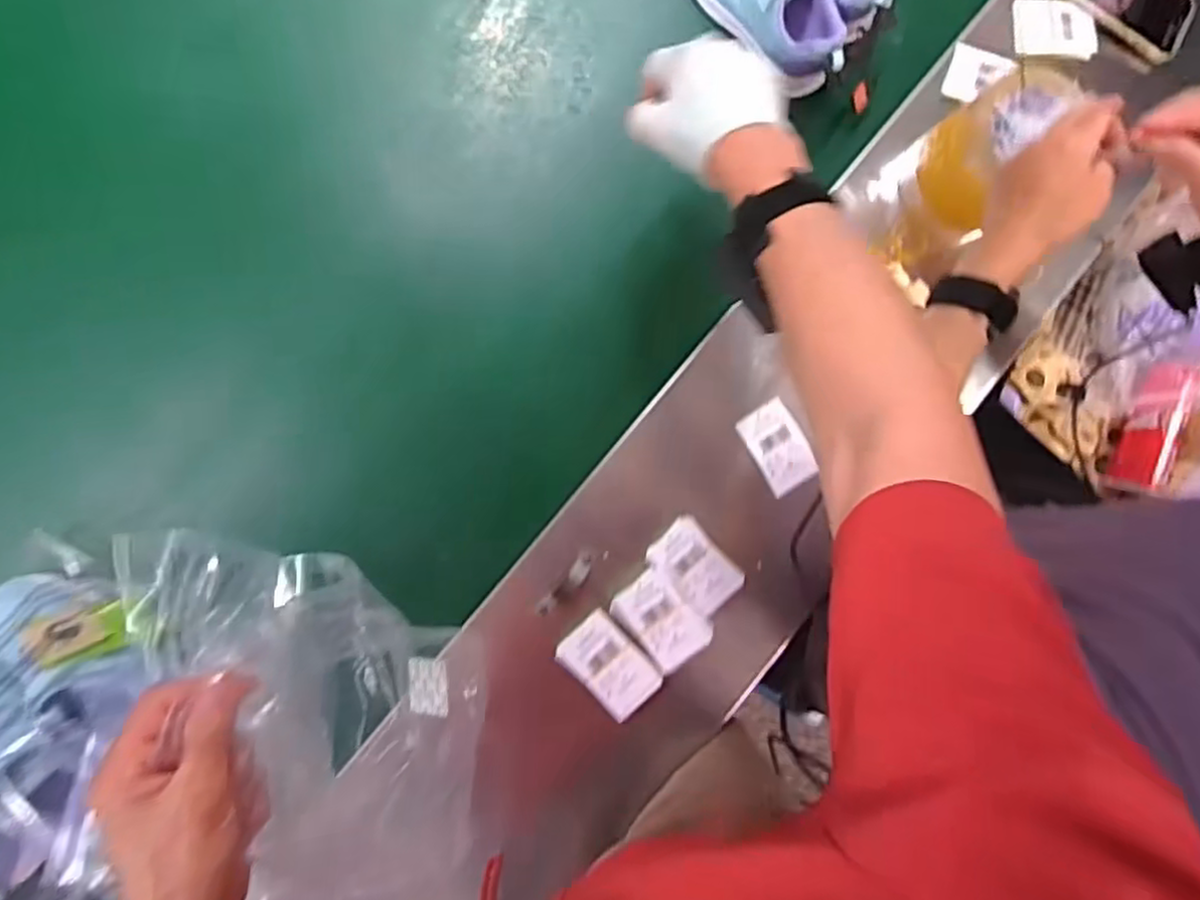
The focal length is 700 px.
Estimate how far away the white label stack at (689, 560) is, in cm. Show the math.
Edge pixels: (664, 532), (729, 598)
Actual size: about 8.5 cm
Apparent size = sqrt((729 - 664)^2 + (598 - 532)^2) = 93 px
Depth = focal length * actual size / apparent size = 700 * 8.5 / 93 = 64.0 cm
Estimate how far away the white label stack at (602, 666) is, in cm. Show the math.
Edge pixels: (573, 629), (643, 704)
Actual size: about 9.3 cm
Apparent size = sqrt((643 - 573)^2 + (704 - 629)^2) = 103 px
Depth = focal length * actual size / apparent size = 700 * 9.3 / 103 = 63.2 cm
